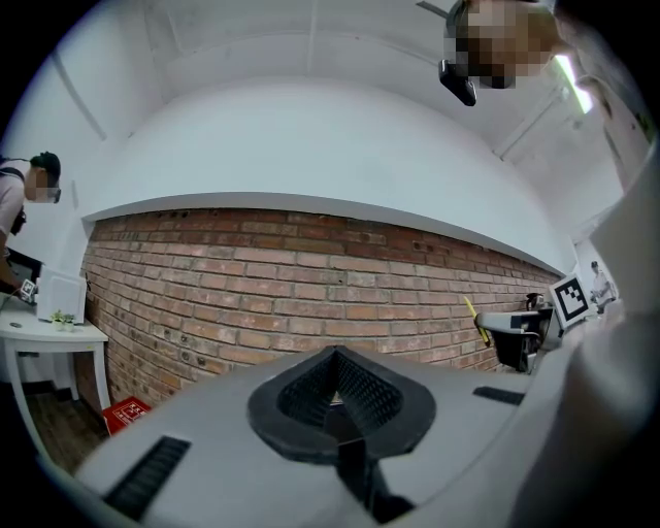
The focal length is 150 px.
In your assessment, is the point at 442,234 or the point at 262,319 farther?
the point at 442,234

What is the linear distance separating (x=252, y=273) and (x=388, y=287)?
505mm

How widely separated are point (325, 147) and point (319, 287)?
0.562m

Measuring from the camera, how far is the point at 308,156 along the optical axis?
0.527 metres

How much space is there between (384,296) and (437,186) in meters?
0.547

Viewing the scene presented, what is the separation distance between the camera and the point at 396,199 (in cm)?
51.9

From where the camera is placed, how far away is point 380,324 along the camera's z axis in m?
0.524

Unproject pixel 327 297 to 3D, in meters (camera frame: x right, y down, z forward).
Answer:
(-0.015, 0.112, 0.532)

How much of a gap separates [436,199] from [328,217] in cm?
46.5

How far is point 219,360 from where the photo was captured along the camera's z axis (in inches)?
16.36

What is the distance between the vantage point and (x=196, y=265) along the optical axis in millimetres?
497

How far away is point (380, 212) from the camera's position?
1.765ft

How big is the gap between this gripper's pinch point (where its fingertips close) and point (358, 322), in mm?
442

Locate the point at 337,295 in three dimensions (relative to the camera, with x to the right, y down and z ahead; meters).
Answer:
(0.021, 0.106, 0.537)

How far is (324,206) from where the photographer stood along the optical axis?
52.8cm

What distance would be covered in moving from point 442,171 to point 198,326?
4.078ft

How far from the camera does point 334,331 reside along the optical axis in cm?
50.0

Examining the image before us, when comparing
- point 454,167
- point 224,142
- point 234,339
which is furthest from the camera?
point 454,167

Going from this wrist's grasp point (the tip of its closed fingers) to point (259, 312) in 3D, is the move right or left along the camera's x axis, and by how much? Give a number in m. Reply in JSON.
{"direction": "left", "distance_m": 0.252}

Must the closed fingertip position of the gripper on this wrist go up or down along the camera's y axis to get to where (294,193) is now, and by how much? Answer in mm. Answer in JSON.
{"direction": "up", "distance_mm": 288}

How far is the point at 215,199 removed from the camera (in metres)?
0.476

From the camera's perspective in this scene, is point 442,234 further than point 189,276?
Yes

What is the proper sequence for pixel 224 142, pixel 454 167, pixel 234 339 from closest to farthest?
pixel 234 339 → pixel 224 142 → pixel 454 167

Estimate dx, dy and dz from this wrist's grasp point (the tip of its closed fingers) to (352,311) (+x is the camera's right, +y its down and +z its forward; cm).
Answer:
(6.3, 10.9, 41.6)

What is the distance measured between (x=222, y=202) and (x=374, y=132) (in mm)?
773

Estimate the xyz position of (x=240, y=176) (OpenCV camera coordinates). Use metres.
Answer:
(-0.326, -0.319, 0.468)

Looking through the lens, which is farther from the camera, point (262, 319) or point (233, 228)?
point (233, 228)
